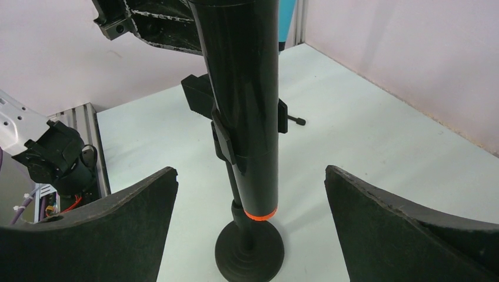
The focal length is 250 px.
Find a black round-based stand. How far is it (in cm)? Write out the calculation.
Position in the image: (248, 264)
Opposite edges: (215, 250), (283, 250)
Apparent size = 283 - 215 = 68 px
True size ≈ 11.0 cm
Distance from the camera = focal length · true size / apparent size = 250 · 11.0 / 68 = 40.4 cm
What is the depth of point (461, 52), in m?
0.51
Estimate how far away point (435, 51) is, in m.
0.55
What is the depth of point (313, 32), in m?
0.86
